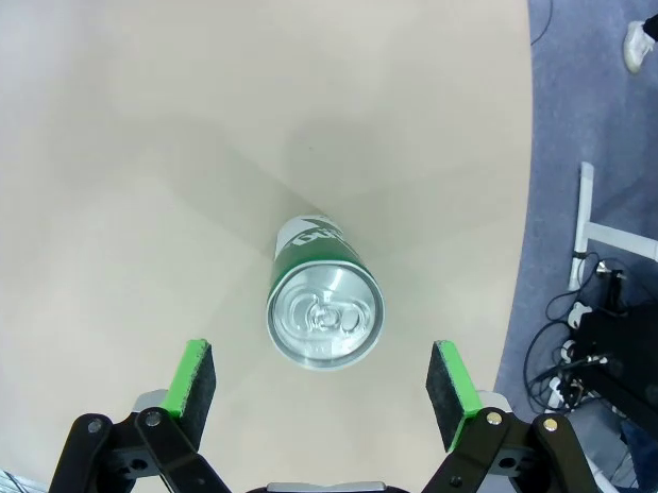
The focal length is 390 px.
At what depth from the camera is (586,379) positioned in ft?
3.717

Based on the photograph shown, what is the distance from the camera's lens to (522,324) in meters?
1.275

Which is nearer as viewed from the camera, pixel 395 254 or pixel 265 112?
pixel 265 112

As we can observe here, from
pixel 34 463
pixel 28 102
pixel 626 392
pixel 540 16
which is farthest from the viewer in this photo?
pixel 540 16

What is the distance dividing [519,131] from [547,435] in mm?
294

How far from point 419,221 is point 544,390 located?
1.474m

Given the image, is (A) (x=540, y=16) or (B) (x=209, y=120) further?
(A) (x=540, y=16)

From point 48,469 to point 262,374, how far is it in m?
0.317

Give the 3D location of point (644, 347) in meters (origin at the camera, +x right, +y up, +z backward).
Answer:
(1.018, -0.320, -0.901)

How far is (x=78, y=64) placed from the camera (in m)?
0.248

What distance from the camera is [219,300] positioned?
298 mm

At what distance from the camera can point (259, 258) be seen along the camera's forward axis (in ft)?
0.971

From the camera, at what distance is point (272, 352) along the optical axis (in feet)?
1.022

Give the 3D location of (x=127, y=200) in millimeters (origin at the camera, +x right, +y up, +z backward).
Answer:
(-160, 37, -274)

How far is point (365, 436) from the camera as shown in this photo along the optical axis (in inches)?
13.38

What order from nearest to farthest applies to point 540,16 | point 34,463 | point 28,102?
point 28,102
point 34,463
point 540,16

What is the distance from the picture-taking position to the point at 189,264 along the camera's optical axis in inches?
11.41

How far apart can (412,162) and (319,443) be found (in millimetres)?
271

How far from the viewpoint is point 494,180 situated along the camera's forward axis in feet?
1.011

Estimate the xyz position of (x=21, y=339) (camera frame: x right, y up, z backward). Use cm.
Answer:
(-30.1, -8.9, -28.2)

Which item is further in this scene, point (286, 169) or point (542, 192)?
point (542, 192)

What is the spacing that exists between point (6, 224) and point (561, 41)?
1587mm

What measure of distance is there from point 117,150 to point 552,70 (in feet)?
4.529
